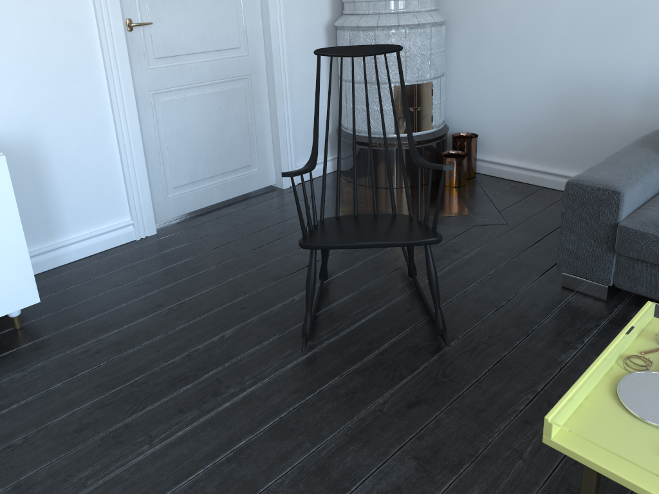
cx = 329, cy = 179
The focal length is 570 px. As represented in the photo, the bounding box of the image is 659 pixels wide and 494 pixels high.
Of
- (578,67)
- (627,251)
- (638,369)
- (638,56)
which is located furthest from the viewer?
(638,369)

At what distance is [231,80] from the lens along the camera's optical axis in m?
3.42

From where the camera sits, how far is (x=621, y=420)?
378 inches

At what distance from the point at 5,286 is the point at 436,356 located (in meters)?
1.64

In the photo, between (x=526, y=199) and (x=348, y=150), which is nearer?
(x=526, y=199)

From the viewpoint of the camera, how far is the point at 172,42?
3.10 meters

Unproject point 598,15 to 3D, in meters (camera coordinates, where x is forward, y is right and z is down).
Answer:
(3.09, 1.47, -0.90)

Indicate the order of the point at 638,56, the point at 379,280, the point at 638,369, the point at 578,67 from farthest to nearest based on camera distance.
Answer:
the point at 638,369
the point at 578,67
the point at 638,56
the point at 379,280

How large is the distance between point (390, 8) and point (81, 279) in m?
2.27

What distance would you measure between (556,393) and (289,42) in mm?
2570

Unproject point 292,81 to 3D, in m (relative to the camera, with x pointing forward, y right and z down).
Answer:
(3.68, -0.24, -0.64)

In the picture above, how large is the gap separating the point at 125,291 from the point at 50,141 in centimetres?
82

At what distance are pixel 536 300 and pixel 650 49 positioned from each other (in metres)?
1.57

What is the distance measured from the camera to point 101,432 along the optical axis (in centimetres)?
173

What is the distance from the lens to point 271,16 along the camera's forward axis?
3427 mm

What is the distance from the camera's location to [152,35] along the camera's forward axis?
3.01 m

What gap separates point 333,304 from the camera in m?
2.36

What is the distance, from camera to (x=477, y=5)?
141 inches

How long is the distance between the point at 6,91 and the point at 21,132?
20 centimetres

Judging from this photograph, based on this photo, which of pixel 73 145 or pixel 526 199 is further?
pixel 526 199

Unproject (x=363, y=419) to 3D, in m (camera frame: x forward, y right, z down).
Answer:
(1.72, 0.10, 0.73)

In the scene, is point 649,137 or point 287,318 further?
point 649,137

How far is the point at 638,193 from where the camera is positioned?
2.23 metres
